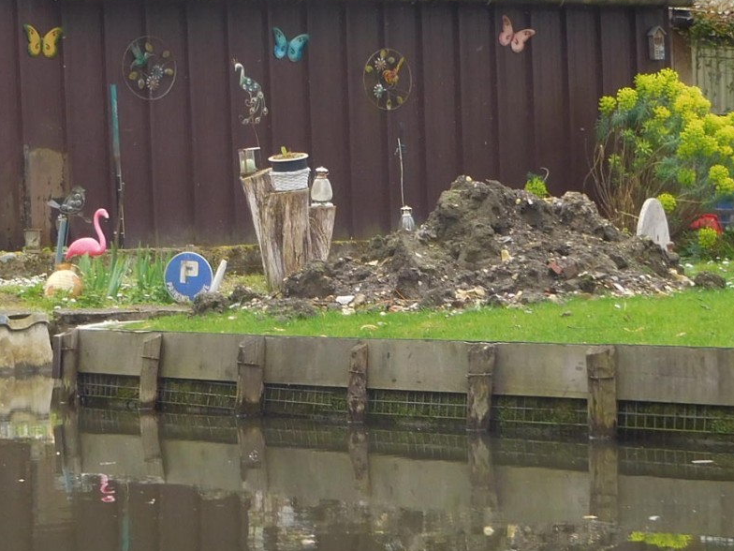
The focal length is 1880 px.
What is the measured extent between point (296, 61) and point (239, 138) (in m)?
1.16

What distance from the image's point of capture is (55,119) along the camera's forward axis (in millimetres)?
20483

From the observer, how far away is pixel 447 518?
30.3 ft

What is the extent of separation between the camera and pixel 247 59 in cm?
2154

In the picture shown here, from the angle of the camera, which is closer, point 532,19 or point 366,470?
point 366,470

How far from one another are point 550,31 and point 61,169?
6519 mm

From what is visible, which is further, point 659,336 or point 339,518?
point 659,336

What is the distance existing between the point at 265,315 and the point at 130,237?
5.64 meters

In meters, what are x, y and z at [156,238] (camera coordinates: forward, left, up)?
(21.05, 2.35, 0.41)

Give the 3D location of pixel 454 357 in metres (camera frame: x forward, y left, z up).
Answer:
(12.80, -0.59, -0.56)

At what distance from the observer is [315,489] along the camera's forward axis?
10.4m

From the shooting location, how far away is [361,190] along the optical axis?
22.3 m

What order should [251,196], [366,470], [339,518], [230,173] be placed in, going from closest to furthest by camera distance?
[339,518]
[366,470]
[251,196]
[230,173]

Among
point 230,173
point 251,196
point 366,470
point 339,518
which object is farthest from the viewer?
point 230,173

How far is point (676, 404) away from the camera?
1169 cm

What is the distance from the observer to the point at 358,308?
15421 millimetres

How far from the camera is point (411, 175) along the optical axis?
22.6 metres

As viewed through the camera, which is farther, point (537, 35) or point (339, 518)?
point (537, 35)

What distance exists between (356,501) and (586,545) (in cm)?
182

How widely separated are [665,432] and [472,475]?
1.57m

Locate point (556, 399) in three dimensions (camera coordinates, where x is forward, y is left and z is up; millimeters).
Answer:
(12224, -1228, -804)

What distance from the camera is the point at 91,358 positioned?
50.7 feet

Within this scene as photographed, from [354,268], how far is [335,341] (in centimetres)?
275
